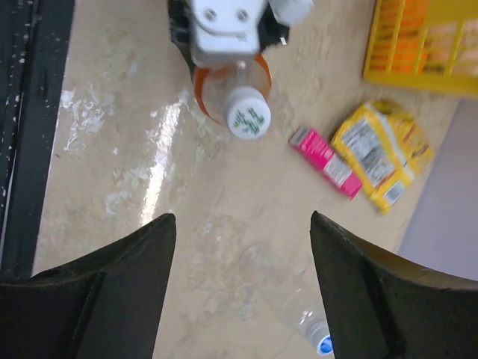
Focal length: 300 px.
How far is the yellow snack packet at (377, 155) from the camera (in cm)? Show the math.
True size ≈ 14.4 cm
Opposite edges: (355, 172), (418, 126)
Size in the image = √((418 − 355)² + (172 − 126)²) = 78 px
Distance from the camera = focal length × true size ÷ size in the image = 300 × 14.4 ÷ 78 = 55.4 cm
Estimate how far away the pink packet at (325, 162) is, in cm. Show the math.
True size ≈ 3.9 cm
Opposite edges: (318, 170), (335, 153)
Size in the image = √((335 − 318)² + (170 − 153)²) = 24 px
Distance from the camera = focal length × true size ÷ size in the image = 300 × 3.9 ÷ 24 = 48.8 cm
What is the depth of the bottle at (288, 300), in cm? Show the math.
True size ≈ 8.0 cm
Opposite edges: (276, 313), (305, 285)
Size in the image = √((305 − 276)² + (313 − 285)²) = 40 px
Distance from the camera = focal length × true size ÷ size in the image = 300 × 8.0 ÷ 40 = 60.0 cm
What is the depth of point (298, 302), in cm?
60.0
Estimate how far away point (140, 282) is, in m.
0.10
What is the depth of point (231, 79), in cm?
20.4
